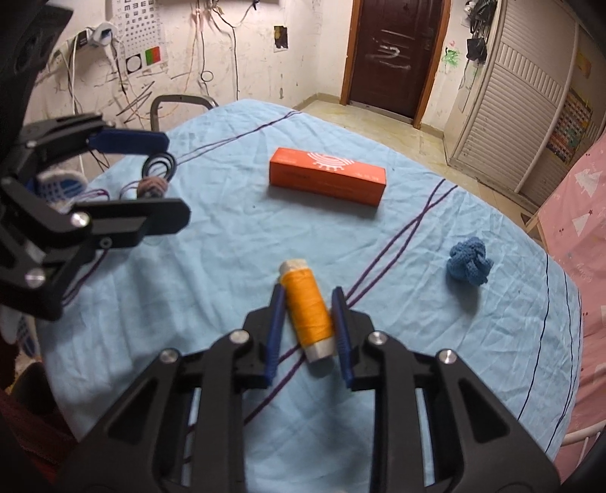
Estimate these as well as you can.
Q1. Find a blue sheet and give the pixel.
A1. (x=227, y=247)

